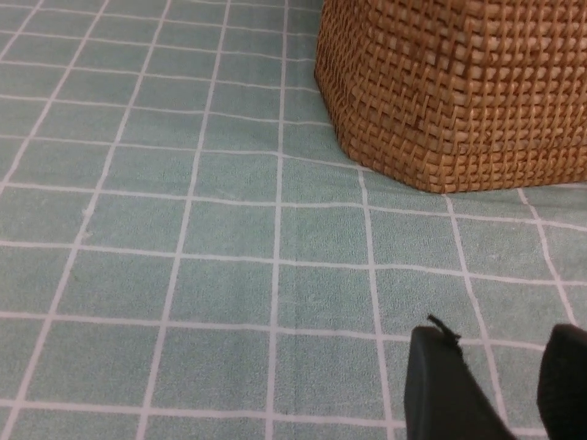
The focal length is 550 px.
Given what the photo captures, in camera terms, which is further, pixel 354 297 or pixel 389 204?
pixel 389 204

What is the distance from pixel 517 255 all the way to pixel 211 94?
0.21 metres

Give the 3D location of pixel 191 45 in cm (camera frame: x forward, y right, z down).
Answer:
(41.2, -7.6, -13.0)

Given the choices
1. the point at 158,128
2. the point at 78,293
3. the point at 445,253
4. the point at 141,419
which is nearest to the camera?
the point at 141,419

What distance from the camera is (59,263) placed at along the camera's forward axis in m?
0.26

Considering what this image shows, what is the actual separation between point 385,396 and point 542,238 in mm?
141

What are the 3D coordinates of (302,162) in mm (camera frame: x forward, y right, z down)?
(330, 6, -34)

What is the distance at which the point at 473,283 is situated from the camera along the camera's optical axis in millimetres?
277

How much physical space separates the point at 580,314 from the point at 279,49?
27.6 cm

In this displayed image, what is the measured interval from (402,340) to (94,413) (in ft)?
0.43

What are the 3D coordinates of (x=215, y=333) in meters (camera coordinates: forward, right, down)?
(0.239, -0.034, 0.049)

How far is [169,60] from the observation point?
15.49 inches

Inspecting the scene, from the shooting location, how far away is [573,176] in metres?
0.34

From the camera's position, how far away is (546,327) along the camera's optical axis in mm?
263

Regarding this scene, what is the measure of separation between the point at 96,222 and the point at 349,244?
129 mm

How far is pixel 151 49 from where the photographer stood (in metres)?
0.40

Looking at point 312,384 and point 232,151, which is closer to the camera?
point 312,384

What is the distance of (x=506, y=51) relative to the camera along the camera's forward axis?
0.27 meters

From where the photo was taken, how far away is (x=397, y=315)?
25.8 centimetres

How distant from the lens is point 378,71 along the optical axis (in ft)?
0.97

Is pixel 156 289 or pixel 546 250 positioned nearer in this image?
pixel 156 289

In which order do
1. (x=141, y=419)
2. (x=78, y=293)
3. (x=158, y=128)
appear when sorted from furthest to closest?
(x=158, y=128) → (x=78, y=293) → (x=141, y=419)

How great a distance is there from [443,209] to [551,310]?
0.08 m
